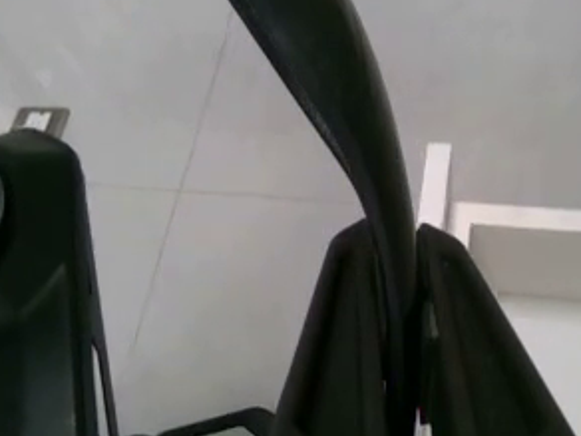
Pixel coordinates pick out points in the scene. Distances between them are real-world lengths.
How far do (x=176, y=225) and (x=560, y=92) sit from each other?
71.8 cm

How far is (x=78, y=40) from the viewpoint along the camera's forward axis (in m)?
1.596

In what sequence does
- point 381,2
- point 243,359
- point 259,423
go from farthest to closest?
1. point 381,2
2. point 243,359
3. point 259,423

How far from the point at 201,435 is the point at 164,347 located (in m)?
0.344

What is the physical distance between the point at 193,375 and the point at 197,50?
70.8cm

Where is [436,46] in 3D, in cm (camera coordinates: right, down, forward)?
(26.7, -31.1, 119.1)

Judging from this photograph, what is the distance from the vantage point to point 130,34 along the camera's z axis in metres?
1.539

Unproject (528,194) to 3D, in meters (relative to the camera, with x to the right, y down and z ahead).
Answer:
(0.373, -0.037, 1.001)

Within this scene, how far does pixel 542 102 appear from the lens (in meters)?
1.061

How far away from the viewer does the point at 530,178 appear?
100.8cm

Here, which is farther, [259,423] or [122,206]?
[122,206]

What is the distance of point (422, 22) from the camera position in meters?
1.227

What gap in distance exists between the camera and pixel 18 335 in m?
0.393

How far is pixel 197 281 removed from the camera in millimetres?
1166

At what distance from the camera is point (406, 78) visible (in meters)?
1.185

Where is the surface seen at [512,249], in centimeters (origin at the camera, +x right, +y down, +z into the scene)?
(18.0, 2.6, 51.7)

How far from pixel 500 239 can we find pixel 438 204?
0.251ft

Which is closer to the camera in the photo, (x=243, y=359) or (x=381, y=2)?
(x=243, y=359)

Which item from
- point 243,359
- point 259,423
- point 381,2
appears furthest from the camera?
point 381,2

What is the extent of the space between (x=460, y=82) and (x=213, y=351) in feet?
2.064

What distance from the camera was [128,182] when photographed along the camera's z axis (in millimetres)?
1330

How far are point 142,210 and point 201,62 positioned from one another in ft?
1.155

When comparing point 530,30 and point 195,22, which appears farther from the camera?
point 195,22
